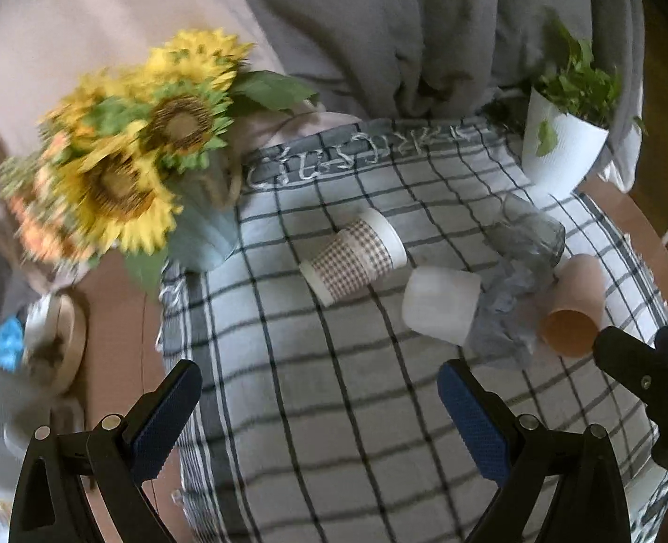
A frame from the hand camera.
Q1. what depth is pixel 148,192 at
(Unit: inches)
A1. 6.1 in

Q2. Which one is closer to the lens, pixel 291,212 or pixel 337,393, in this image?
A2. pixel 337,393

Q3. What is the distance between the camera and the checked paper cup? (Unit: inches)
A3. 10.5 in

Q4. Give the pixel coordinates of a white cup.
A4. 440,304

